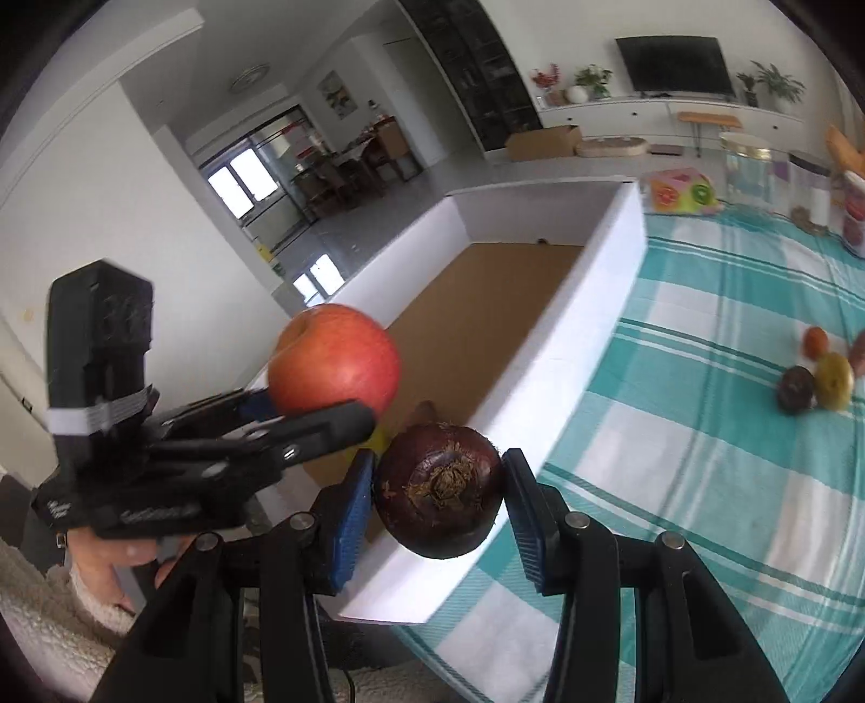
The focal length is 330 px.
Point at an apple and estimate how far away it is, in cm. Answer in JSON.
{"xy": [334, 355], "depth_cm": 14.0}
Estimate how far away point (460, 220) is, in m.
0.506
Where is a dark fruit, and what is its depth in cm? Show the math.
Location: (437, 479)
Endpoints: (378, 463), (496, 513)
Apparent span = sqrt((496 - 378)^2 + (513 - 463)^2) = 128 px
Real span: about 4.3 cm
Distance from the camera = focal length * real span / apparent span = 330 * 4.3 / 128 = 11.1 cm
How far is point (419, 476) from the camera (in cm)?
10.3
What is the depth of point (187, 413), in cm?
14.4
